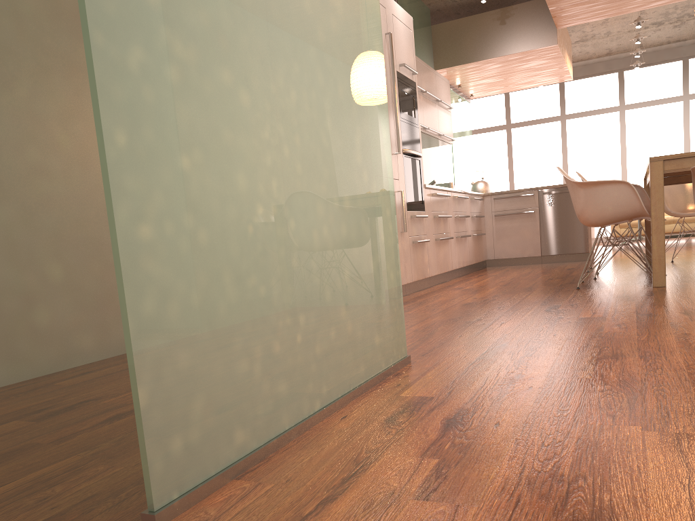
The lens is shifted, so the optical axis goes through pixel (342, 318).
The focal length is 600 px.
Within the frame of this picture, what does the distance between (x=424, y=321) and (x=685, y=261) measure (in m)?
3.67

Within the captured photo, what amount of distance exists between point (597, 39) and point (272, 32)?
33.7 ft

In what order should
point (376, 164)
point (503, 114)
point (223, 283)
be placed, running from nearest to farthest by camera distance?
1. point (223, 283)
2. point (376, 164)
3. point (503, 114)

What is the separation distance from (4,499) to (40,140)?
193cm

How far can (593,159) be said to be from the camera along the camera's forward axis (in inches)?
445

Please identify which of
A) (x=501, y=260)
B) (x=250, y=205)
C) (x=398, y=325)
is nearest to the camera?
(x=250, y=205)

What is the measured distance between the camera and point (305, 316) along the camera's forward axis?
1.53 metres

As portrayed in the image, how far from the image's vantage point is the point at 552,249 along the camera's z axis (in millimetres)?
7021

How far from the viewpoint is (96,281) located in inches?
114

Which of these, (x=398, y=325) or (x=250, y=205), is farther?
(x=398, y=325)

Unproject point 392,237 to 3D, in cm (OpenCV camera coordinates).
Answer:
(17, -29, 209)

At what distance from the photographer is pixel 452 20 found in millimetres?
7800

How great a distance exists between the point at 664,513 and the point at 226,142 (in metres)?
1.05

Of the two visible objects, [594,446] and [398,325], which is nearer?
[594,446]

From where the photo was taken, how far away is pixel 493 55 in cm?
764

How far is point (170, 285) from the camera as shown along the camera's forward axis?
1.08 m

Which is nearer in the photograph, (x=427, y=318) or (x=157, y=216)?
(x=157, y=216)

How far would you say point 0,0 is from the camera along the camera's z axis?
248 centimetres

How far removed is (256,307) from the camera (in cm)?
133

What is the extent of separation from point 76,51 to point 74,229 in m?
0.85

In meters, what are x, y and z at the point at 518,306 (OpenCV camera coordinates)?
(1.02, -0.07, 3.46)

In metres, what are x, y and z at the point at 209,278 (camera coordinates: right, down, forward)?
(-0.26, -0.08, 1.18)

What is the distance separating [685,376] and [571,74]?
857 cm
